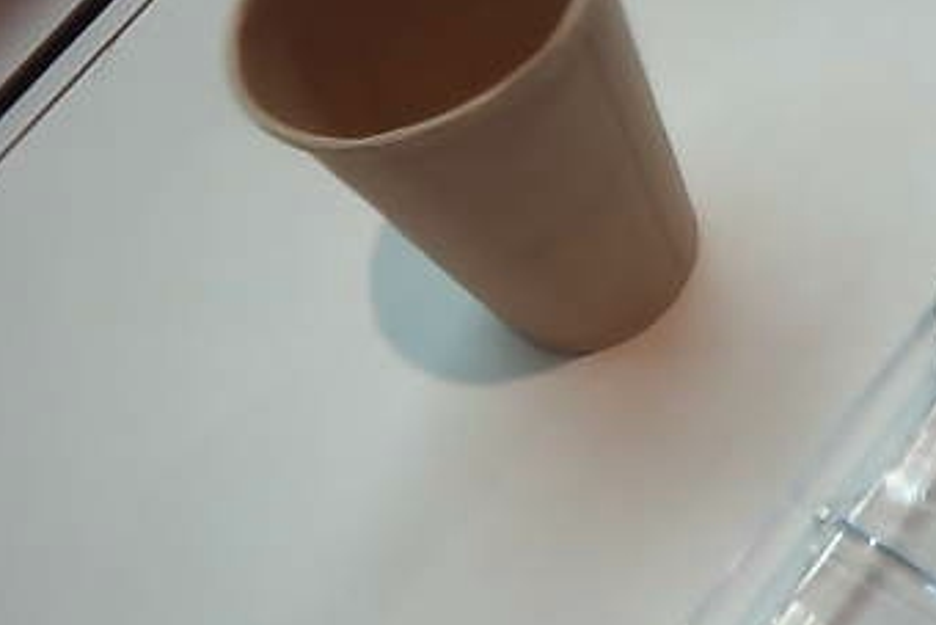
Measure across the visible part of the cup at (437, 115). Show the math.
True span: about 6.2 cm
Endpoints: (311, 153), (637, 55)
Span in pixels = sqrt((637 - 311)^2 + (153 - 55)^2) = 340 px
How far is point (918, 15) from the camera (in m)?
0.29
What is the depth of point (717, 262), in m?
0.28
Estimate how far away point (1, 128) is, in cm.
41.1
